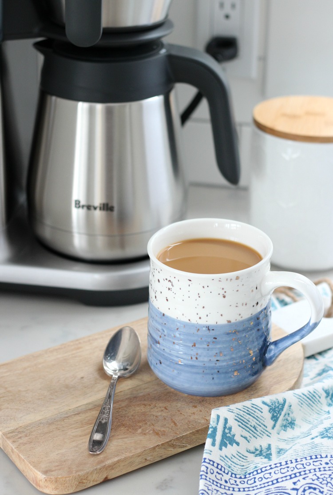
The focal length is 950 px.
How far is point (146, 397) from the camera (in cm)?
73.1
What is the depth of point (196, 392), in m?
0.722
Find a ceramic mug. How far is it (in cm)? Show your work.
Location: (217, 313)
Endpoints: (196, 393), (241, 223)
Span in pixels = sqrt((241 - 196)**2 + (393 - 223)**2) = 176 px
Physical span ~ 13.0 cm
Distance = focal length * physical span / span in pixels = 950 * 13.0 / 176 = 70.2 cm
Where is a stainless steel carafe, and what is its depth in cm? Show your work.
Location: (116, 145)
Endpoints: (65, 253), (165, 44)
Span in pixels = sqrt((165 - 65)**2 + (253 - 44)**2) = 232 px
Physical span ~ 20.4 cm
Distance = focal length * physical span / span in pixels = 950 * 20.4 / 232 = 83.5 cm
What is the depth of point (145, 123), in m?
0.827
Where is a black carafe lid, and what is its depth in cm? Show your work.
Location: (104, 72)
Endpoints: (42, 69), (171, 75)
Span in pixels = sqrt((171 - 42)**2 + (75 - 69)**2) = 129 px
Physical span ~ 11.0 cm
Distance = focal length * physical span / span in pixels = 950 * 11.0 / 129 = 81.0 cm
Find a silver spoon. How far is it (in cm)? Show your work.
Location: (115, 368)
Endpoints: (94, 453), (130, 326)
Span in pixels = sqrt((130 - 94)**2 + (453 - 326)**2) = 132 px
Physical span ~ 10.4 cm
Distance = focal length * physical span / span in pixels = 950 * 10.4 / 132 = 74.8 cm
